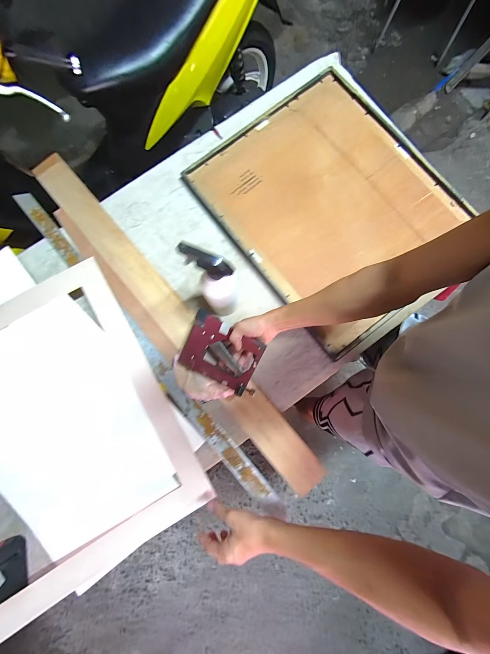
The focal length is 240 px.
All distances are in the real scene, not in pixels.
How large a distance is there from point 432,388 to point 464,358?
0.075 meters

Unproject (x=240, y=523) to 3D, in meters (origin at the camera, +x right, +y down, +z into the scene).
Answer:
(-0.007, 0.301, 0.372)

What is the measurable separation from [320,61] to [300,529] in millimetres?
1074

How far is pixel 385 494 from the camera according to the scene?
122.5cm

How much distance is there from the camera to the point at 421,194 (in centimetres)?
61.3

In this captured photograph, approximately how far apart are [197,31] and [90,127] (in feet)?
2.384

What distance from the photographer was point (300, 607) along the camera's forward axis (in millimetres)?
1153

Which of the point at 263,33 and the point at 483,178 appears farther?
the point at 483,178

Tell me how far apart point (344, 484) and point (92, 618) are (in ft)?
4.552

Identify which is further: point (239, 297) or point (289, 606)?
point (289, 606)

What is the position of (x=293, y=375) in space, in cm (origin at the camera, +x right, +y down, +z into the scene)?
(11.2, 11.2, 56.4)

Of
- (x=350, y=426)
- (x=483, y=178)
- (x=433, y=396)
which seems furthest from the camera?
(x=483, y=178)

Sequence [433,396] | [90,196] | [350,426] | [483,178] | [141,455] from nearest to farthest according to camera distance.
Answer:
[433,396] → [141,455] → [350,426] → [90,196] → [483,178]

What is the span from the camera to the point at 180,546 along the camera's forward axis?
1200 mm

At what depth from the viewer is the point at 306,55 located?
65.15 inches

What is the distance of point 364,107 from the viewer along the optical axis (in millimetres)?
638

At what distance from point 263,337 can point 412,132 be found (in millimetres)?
1849

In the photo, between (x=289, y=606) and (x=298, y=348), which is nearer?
(x=298, y=348)

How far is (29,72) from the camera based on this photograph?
0.673 meters

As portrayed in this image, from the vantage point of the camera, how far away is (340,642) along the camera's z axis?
1.122 m

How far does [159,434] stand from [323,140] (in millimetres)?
831

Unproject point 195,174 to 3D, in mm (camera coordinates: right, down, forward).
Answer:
(-128, -395, 631)

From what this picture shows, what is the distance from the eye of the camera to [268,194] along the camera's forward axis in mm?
622
